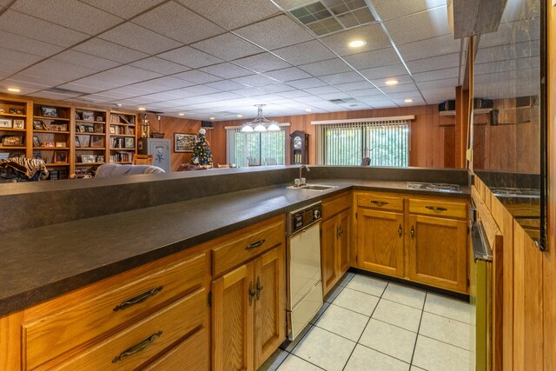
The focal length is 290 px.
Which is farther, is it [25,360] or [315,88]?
[315,88]

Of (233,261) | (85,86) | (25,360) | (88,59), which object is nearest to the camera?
(25,360)

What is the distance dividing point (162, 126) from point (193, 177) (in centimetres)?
744

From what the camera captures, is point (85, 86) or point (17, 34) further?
point (85, 86)

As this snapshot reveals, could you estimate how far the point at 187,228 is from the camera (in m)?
1.28

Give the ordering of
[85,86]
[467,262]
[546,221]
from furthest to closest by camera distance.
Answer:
[85,86]
[467,262]
[546,221]

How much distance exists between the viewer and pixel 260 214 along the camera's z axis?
1.58 meters

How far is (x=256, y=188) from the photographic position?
268cm

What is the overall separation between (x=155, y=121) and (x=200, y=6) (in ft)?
22.7

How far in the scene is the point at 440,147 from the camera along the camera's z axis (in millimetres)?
6723

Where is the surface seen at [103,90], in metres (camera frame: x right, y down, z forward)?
(-3.03, -1.65, 5.11)

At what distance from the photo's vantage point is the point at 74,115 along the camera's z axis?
21.9 feet

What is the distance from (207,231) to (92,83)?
15.1 ft

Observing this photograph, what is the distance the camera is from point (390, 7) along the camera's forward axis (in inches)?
90.6

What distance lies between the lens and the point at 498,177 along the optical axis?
2.66 feet

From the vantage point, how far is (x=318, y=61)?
354 centimetres

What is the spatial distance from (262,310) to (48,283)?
3.56ft

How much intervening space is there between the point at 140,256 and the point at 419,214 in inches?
92.0

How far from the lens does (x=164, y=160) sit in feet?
27.6

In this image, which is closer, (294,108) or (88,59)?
(88,59)

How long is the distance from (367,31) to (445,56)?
4.15 feet

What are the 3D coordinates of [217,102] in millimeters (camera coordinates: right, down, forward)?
(-1266, -1748, 6156)

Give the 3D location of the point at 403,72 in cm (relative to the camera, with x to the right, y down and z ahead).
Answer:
(172, -155, 403)
